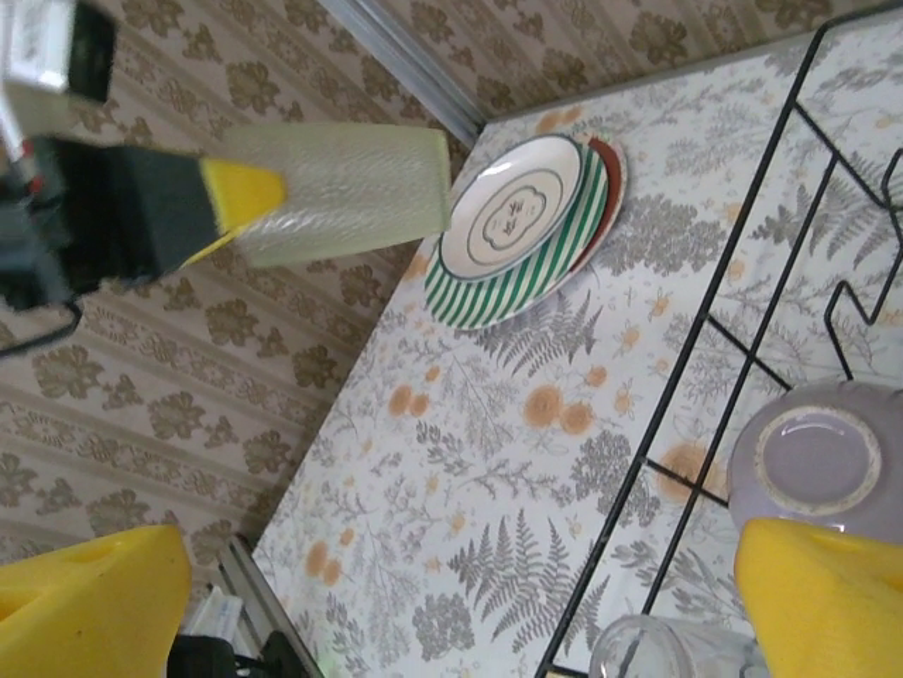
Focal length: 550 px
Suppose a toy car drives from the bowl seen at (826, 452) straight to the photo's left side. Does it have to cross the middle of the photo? Yes.
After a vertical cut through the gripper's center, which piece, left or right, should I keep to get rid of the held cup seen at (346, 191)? Right.
